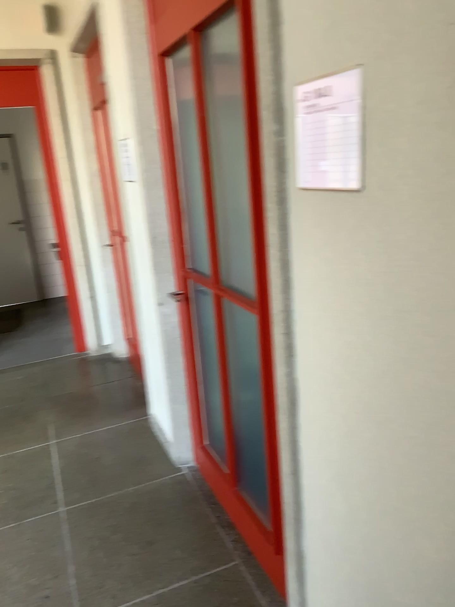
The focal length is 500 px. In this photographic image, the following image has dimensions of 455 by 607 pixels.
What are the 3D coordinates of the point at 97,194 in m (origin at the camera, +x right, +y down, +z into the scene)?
(-1.05, -0.83, 4.06)

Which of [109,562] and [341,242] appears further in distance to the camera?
[109,562]

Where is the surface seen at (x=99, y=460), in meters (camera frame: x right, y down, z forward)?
(-0.71, 0.91, 2.80)

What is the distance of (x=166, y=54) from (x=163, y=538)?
6.68 feet

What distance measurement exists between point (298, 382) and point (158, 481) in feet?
5.03

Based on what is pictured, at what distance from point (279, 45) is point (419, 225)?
21.2 inches

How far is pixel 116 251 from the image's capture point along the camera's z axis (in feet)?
13.5

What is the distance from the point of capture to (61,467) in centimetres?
276

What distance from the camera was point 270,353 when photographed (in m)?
1.58

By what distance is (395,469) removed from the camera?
38.6 inches

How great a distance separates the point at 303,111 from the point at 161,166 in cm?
128

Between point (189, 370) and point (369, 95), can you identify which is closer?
point (369, 95)

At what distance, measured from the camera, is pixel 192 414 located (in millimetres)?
2545

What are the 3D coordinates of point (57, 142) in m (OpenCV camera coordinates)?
(-1.36, -1.24, 4.02)

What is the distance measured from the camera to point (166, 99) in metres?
2.11

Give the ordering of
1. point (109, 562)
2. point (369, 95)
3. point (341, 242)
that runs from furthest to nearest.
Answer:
point (109, 562), point (341, 242), point (369, 95)

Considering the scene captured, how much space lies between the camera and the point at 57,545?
2188 millimetres

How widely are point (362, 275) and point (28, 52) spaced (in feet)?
12.2

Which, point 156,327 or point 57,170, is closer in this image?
point 156,327

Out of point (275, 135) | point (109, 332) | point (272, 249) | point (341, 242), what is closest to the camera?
point (341, 242)

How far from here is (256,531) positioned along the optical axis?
2031mm

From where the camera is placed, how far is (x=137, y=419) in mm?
3229

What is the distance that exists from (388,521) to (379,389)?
0.29 metres
